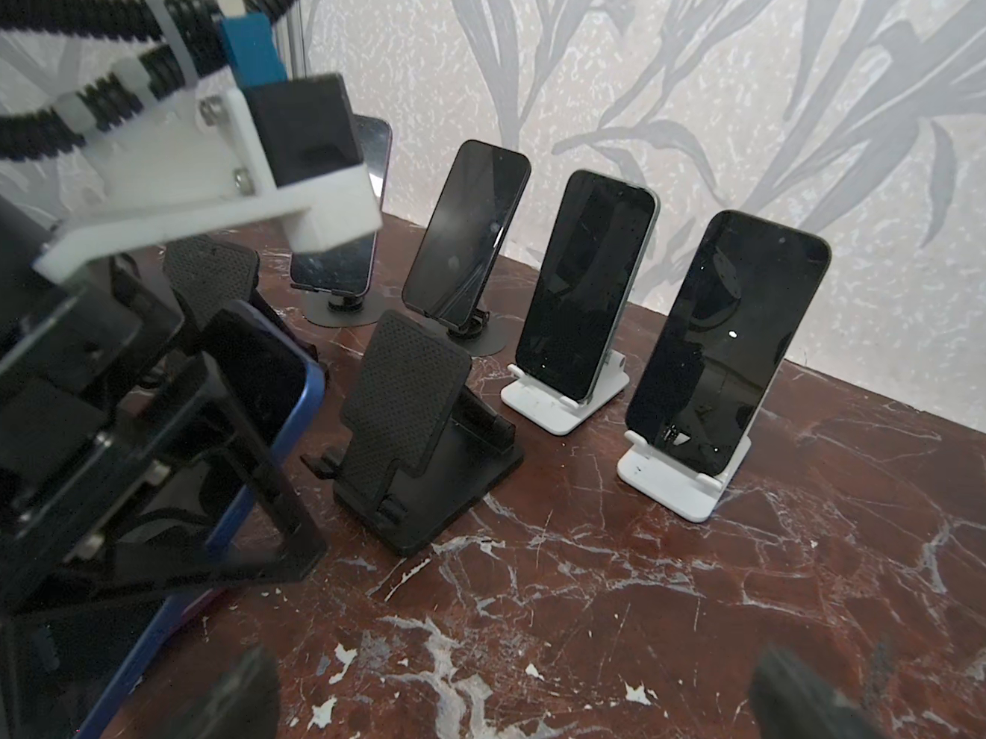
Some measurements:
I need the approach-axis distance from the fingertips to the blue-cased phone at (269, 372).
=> 8.6 cm.
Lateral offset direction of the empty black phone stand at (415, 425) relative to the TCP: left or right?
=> Left.
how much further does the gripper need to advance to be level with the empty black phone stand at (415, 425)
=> 15.8 cm.
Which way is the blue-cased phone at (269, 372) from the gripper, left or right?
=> Left.
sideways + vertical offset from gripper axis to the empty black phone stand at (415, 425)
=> Left 5.1 cm / down 4.6 cm.
